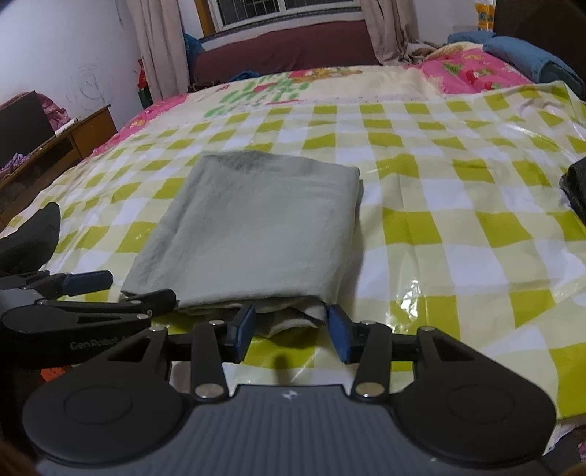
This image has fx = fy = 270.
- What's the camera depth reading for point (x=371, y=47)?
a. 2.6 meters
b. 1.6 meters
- b
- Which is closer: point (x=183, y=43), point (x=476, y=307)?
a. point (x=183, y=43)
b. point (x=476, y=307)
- b
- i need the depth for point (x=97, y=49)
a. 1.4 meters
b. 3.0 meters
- a
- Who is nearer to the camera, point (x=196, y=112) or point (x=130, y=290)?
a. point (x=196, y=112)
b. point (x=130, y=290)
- b
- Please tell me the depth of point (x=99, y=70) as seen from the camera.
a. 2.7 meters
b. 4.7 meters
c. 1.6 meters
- c
